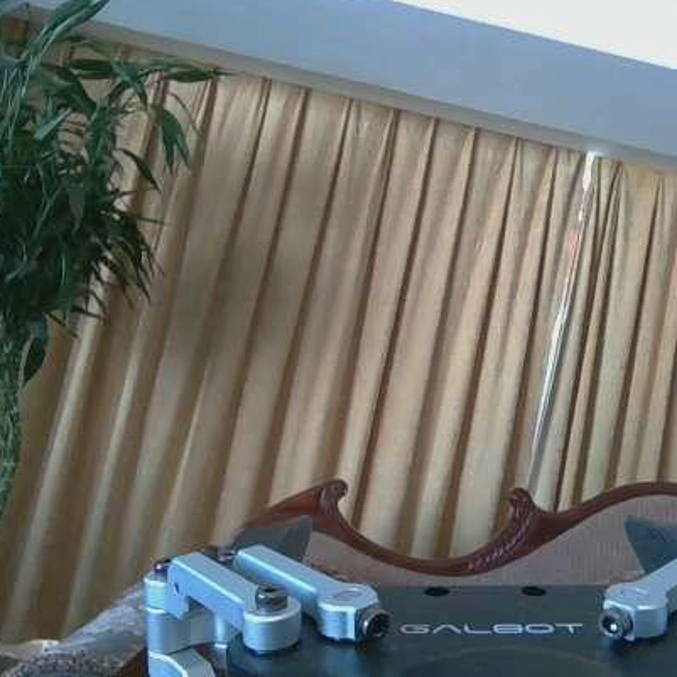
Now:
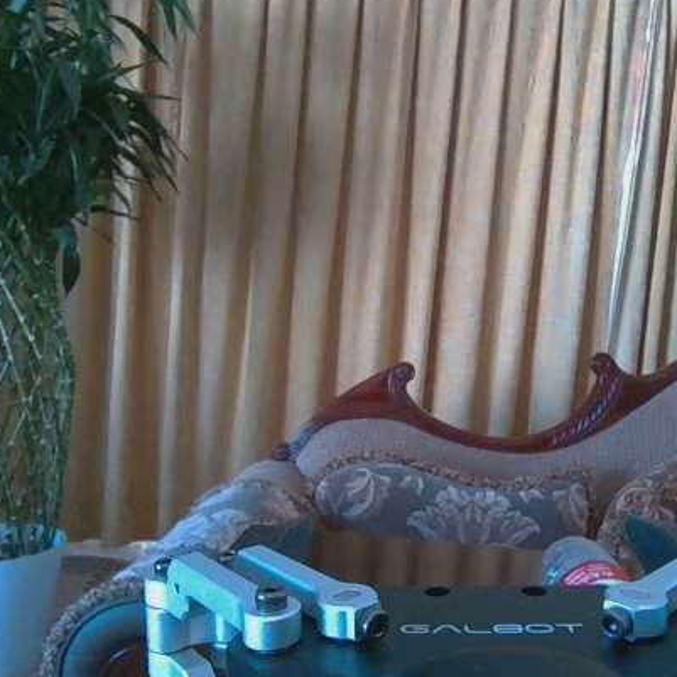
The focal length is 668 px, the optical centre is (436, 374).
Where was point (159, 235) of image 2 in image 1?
[121, 336]
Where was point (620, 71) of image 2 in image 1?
[555, 245]
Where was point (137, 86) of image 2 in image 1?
[130, 208]
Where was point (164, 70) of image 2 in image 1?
[156, 196]
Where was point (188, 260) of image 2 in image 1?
[145, 362]
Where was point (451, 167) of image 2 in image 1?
[401, 308]
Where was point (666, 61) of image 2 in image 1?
[593, 242]
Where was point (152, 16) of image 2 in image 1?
[151, 149]
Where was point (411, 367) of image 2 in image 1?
[344, 485]
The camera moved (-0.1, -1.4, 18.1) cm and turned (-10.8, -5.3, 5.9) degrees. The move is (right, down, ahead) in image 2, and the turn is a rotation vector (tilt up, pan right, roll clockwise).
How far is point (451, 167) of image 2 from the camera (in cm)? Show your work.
Same point in image 1: (401, 308)
Lens distortion: small
Corrected for the turn = (401, 308) rotated by (10.8, 5.3, -5.9) degrees = (449, 178)
Parallax in y = 178 - 167 = 11 px
Pixels from centre = 178 - 374 = -196 px
Depth = (focal length * move down - pixels from centre * move ahead) / parallax = (668 * (-1.4) - (-196) * 18.1) / 11 = (-935.2 - (-3547.6)) / 11 = 2612.4 / 11 = 237.5 cm
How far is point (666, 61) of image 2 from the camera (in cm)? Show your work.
Same point in image 1: (593, 242)
Lens distortion: small
Corrected for the turn = (593, 242) rotated by (10.8, 5.3, -5.9) degrees = (649, 78)
Parallax in x = 649 - 666 = -17 px
Pixels from centre = 649 - 436 = 213 px
Depth = (focal length * move right - pixels from centre * move ahead) / parallax = (668 * (-0.1) - 213 * 18.1) / (-17) = (-66.8 - 3855.3) / (-17) = -3922.1 / (-17) = 230.7 cm
